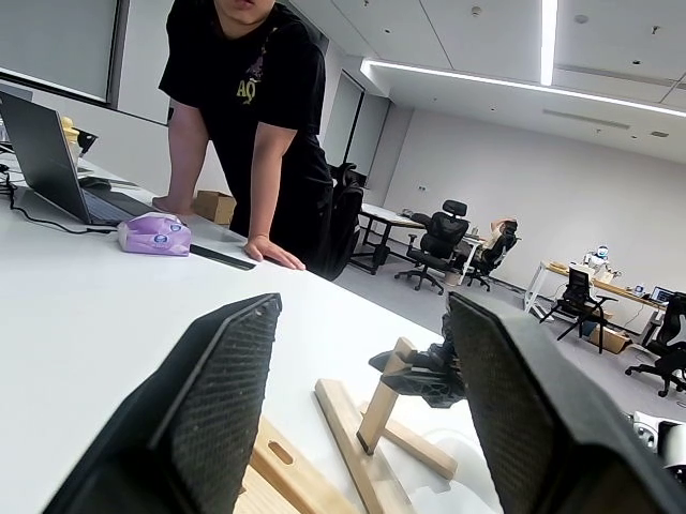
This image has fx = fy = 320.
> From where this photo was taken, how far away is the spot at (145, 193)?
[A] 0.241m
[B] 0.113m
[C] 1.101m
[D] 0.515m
C
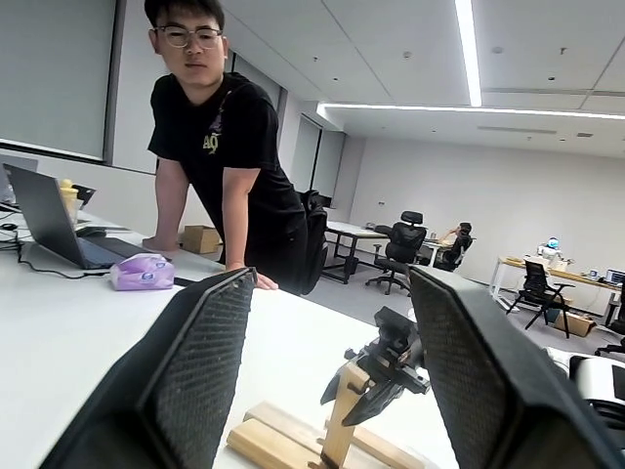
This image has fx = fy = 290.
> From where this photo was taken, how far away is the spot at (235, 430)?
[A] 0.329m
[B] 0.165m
A
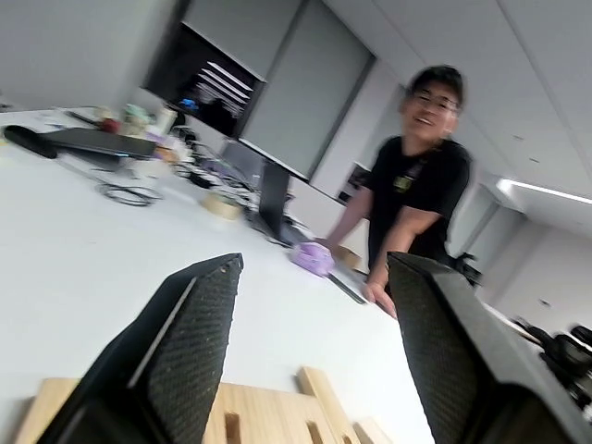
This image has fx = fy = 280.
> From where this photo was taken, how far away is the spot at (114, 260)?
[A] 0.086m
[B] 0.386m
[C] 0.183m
B
